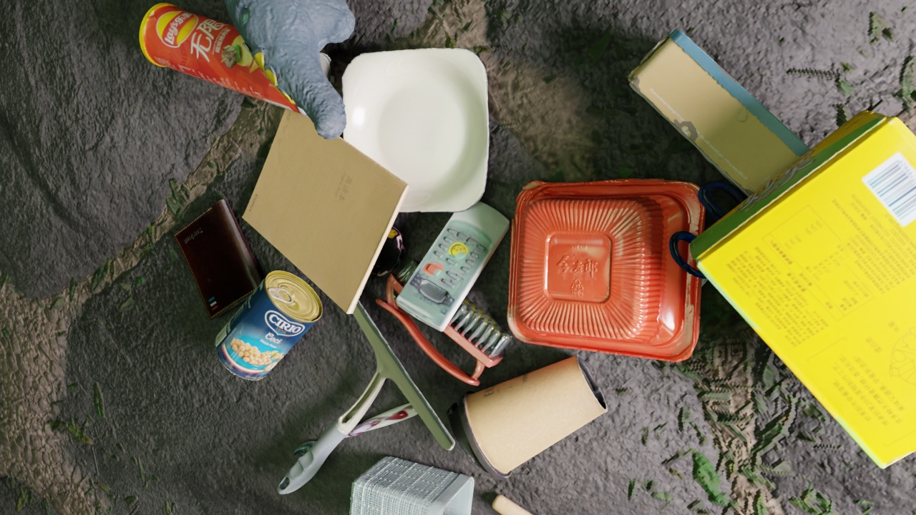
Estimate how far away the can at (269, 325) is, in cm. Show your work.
Opposite edges: (306, 282), (226, 369)
Actual span across the line of sight ≈ 13.5 cm
Span in the image = √((306 - 226)² + (369 - 282)²) = 118 px
Focal length ≈ 660 px
Distance = focal length × actual span / span in the image = 660 × 13.5 / 118 = 75.5 cm
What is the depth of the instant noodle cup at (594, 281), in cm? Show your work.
Opposite edges: (508, 281), (701, 281)
Actual span across the line of sight ≈ 17.6 cm
Span in the image = 701 - 508 = 193 px
Distance = focal length × actual span / span in the image = 660 × 17.6 / 193 = 60.2 cm
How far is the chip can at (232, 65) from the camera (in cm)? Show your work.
Opposite edges: (144, 56), (300, 109)
Actual span across the line of sight ≈ 18.2 cm
Span in the image = √((300 - 144)² + (109 - 56)²) = 165 px
Distance = focal length × actual span / span in the image = 660 × 18.2 / 165 = 72.8 cm
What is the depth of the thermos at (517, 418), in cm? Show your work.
Opposite edges: (464, 449), (587, 369)
Actual span across the line of sight ≈ 14.5 cm
Span in the image = √((587 - 464)² + (449 - 369)²) = 147 px
Distance = focal length × actual span / span in the image = 660 × 14.5 / 147 = 65.1 cm
